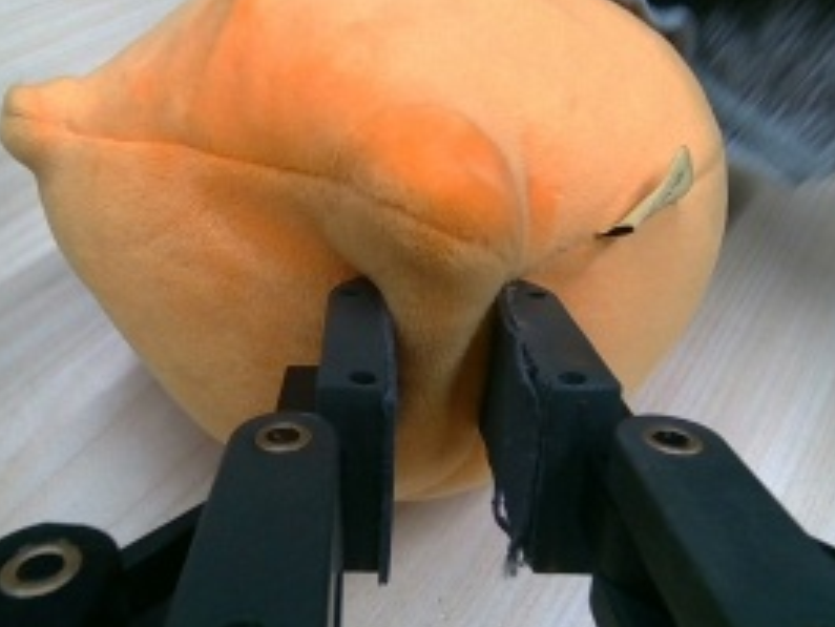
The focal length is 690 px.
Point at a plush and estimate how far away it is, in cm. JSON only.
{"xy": [370, 118], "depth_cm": 9.5}
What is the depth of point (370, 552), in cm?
7.9
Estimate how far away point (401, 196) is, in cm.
9.2
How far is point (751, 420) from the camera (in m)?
0.20
